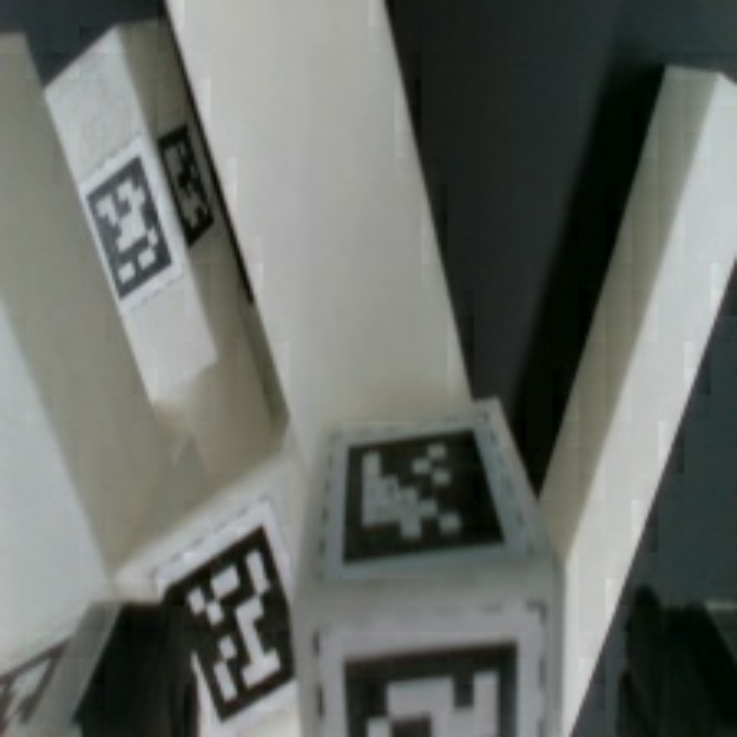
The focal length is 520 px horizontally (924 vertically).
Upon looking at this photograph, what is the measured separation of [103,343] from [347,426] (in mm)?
59

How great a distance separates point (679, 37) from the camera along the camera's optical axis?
0.565 ft

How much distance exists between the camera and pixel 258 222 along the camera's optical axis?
3.39 inches

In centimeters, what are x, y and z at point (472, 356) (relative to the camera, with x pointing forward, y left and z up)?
(19.4, -3.7, 0.1)

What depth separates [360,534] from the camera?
0.066 meters

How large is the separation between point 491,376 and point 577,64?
6.7 centimetres

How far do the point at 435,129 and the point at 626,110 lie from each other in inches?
2.53

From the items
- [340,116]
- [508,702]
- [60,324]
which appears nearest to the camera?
[508,702]

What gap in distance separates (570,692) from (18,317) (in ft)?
0.576

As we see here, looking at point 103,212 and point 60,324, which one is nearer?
point 60,324

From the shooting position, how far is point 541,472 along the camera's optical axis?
20.3cm

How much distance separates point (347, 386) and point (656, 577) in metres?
0.175

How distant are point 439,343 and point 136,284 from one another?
11.4cm

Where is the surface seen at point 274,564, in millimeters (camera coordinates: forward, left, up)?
(99, 19, -22)

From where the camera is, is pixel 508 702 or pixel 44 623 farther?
pixel 44 623

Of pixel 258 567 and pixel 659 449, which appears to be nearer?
pixel 258 567

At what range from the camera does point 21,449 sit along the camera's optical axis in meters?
0.098

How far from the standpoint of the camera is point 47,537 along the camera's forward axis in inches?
4.00

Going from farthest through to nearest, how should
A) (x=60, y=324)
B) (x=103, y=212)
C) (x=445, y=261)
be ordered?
(x=445, y=261), (x=103, y=212), (x=60, y=324)

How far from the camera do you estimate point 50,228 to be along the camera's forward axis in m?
0.106

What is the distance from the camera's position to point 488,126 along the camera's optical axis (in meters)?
0.179

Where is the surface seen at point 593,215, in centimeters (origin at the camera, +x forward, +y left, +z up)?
(18.4, -7.7, 2.9)

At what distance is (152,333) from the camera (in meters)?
0.166
